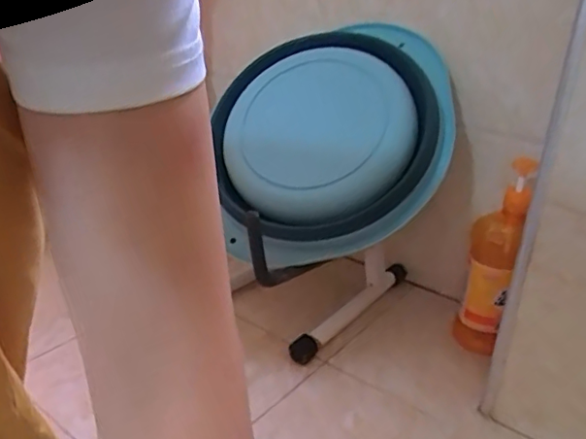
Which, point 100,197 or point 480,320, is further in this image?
point 480,320

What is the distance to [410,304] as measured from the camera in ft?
3.083

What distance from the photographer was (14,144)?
0.244 meters

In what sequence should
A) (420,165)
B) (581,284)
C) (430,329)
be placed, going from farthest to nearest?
(430,329)
(420,165)
(581,284)

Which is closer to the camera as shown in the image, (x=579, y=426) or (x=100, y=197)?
(x=100, y=197)

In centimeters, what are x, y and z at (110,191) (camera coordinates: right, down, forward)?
(-7.1, -1.1, 21.7)

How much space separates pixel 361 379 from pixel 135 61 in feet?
1.999

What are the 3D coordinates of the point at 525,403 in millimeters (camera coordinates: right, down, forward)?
(271, 214, 650)

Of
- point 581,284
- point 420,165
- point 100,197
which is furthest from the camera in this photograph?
point 420,165

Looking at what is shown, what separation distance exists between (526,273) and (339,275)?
37.9 centimetres

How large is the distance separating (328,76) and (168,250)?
2.154 ft

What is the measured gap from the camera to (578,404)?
0.605 meters

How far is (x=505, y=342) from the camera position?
0.652 meters

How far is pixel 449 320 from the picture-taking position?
2.841 ft

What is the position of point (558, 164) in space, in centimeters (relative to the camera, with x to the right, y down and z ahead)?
(26.1, -5.4, 54.9)

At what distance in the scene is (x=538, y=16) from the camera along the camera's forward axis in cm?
70.0

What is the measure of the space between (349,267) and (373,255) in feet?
0.144

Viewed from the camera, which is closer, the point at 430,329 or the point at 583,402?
the point at 583,402

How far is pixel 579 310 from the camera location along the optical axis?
58.2cm

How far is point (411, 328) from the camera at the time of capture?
86.1cm

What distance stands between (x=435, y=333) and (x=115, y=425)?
2.262 feet

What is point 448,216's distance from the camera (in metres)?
0.885

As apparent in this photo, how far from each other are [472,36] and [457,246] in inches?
12.47
